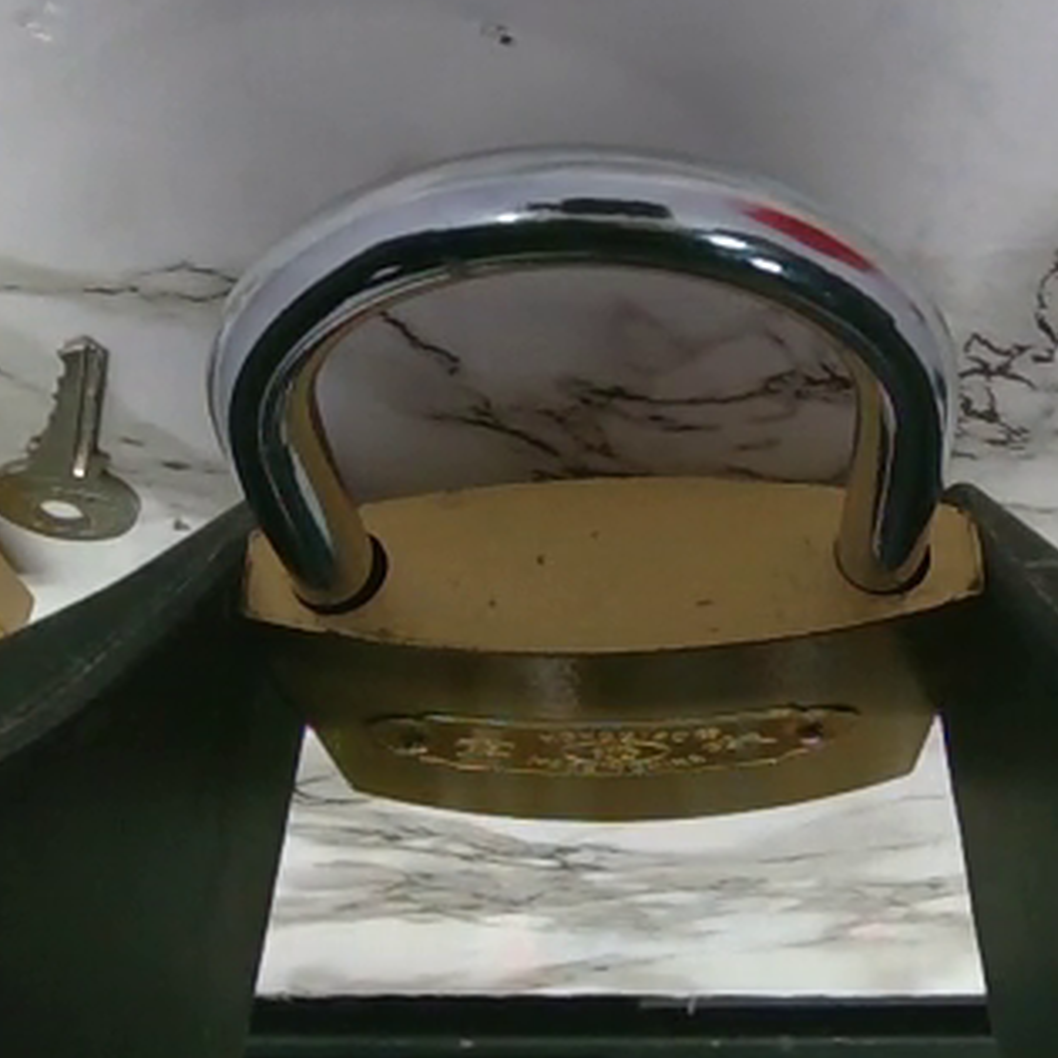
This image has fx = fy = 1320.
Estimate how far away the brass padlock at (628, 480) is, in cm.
10.6
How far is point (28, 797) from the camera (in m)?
0.077
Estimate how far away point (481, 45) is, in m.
0.107
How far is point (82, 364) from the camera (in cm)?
13.0
